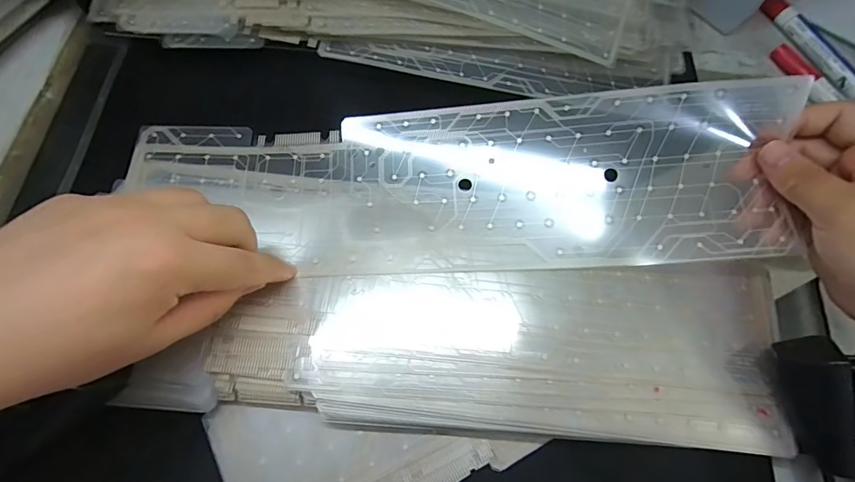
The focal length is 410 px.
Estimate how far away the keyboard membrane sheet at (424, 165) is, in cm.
26.0
